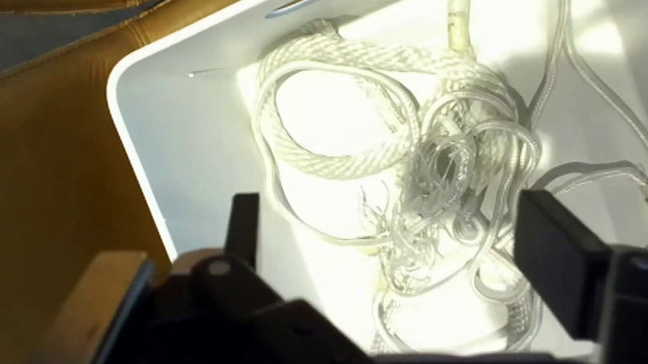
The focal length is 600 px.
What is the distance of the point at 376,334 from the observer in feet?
1.66

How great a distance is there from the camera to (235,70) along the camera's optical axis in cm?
46.7

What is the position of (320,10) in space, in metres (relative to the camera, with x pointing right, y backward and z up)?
(-0.003, -0.424, 0.122)

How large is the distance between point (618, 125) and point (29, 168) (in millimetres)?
397

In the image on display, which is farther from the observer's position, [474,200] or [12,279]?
[474,200]

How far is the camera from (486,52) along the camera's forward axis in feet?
1.41

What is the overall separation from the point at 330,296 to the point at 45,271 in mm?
230

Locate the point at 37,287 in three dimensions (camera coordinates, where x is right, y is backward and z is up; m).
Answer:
(-0.180, -0.370, -0.066)

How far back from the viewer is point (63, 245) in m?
0.39

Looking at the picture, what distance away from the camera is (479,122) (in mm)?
443

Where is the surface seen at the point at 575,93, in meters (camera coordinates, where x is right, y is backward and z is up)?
(0.173, -0.425, 0.062)

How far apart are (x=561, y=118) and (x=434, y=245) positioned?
0.430 ft

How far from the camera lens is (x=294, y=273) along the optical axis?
493 millimetres

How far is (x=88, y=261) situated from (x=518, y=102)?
1.050 feet

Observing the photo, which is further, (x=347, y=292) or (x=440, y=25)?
(x=347, y=292)

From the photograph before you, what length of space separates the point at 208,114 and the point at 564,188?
10.11 inches

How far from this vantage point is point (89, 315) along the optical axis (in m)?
0.10

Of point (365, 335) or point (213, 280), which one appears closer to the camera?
point (213, 280)

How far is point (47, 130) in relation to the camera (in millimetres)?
394

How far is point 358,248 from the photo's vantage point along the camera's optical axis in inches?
19.38

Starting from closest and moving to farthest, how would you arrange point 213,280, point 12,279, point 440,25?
1. point 213,280
2. point 12,279
3. point 440,25

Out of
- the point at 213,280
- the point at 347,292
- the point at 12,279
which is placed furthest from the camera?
the point at 347,292

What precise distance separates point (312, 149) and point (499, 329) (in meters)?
0.20
